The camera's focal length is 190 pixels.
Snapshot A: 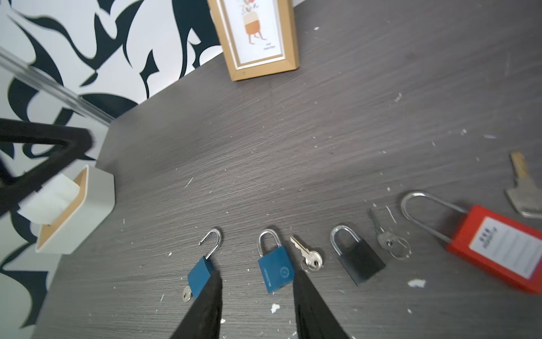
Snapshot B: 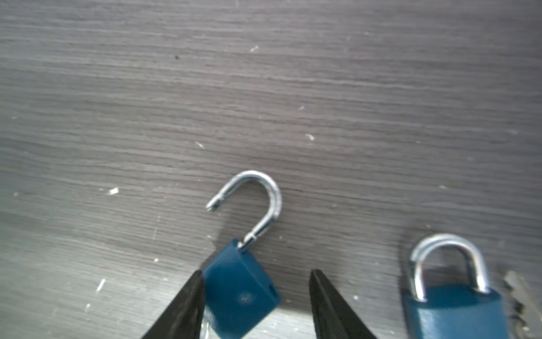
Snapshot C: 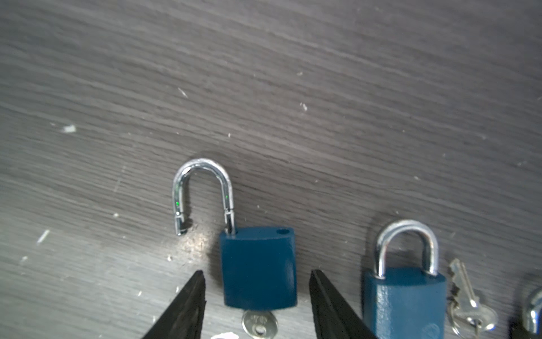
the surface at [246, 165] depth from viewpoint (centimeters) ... 9.8
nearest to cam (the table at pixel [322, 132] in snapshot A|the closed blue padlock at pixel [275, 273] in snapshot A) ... closed blue padlock
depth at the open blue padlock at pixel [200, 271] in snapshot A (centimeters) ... 25.4
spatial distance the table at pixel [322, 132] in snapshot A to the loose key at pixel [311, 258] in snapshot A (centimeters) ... 15.4
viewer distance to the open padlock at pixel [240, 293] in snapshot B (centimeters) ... 8.6
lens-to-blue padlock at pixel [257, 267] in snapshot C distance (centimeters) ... 8.8
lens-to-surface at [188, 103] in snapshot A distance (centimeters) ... 47.1
